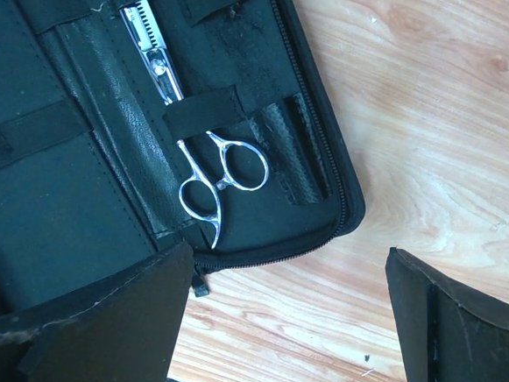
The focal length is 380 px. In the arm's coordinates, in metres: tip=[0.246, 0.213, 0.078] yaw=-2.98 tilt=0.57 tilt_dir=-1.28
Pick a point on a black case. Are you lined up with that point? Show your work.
Black case: at (62, 170)
Going straight down, the gripper lands at: (301, 210)
Offset right in the image ≈ -0.125 m
Offset up in the image ≈ 0.023 m
Image right, in the arm's axes = (cos(yaw), sin(yaw)) = (cos(-2.98), sin(-2.98)) = (-0.987, -0.161)
Image up, in the arm's axes = (-sin(yaw), cos(yaw)) = (0.161, -0.987)
Move = offset right * image right + offset up * image up = -0.125 * (-0.987, -0.161) + 0.023 * (0.161, -0.987) = (0.127, -0.003) m
New position = tip + move = (0.246, 0.213) + (0.127, -0.003) = (0.373, 0.210) m
Distance to move = sqrt(0.127^2 + (-0.003)^2) = 0.127 m
Lined up (within 0.02 m)? 0.127 >= 0.02, so no
